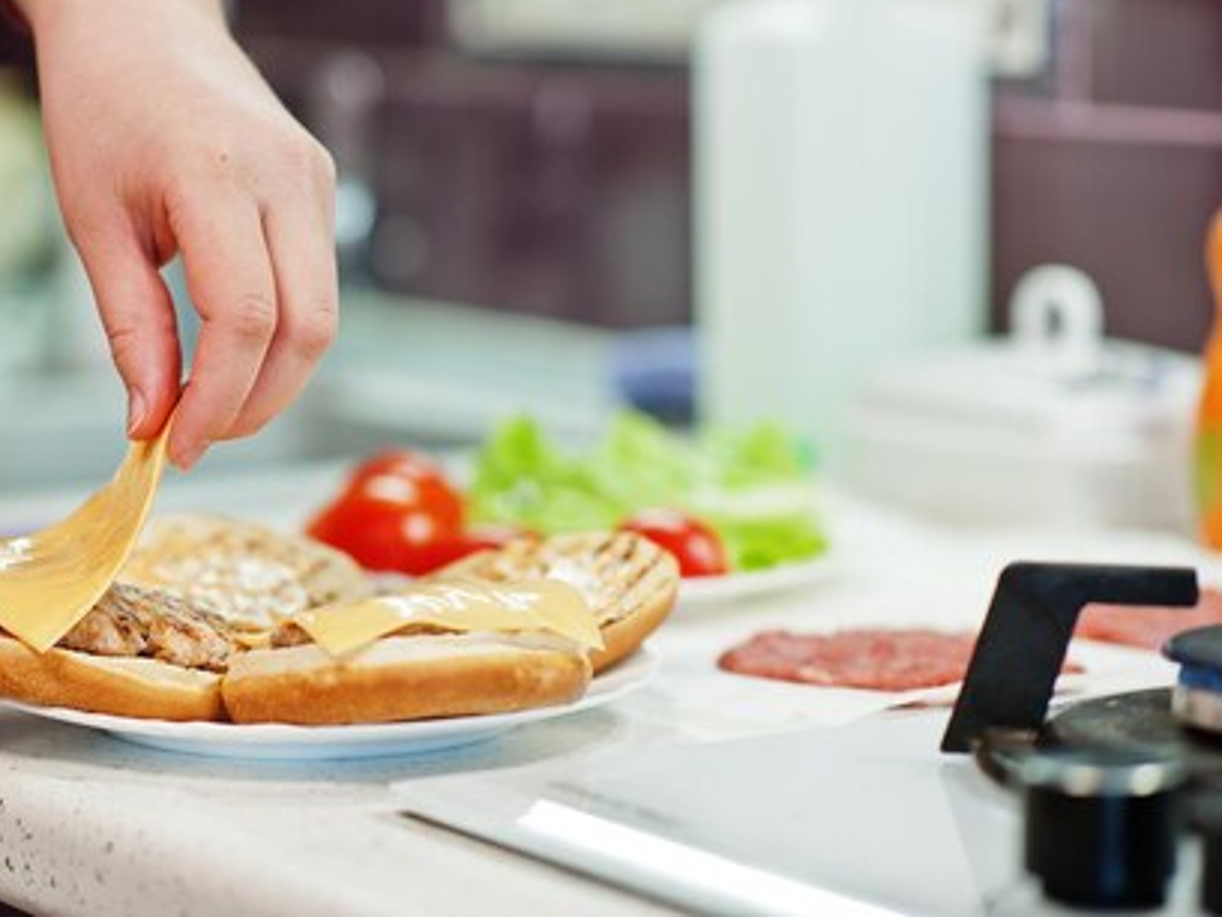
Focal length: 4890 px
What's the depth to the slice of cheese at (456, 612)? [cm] 153.9 cm
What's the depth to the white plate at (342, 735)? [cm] 151.9 cm
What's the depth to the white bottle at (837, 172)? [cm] 216.0 cm
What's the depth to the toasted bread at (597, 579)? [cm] 165.5 cm
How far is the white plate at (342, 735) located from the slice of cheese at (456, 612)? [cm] 5.5 cm
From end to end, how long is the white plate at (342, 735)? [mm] 199 mm
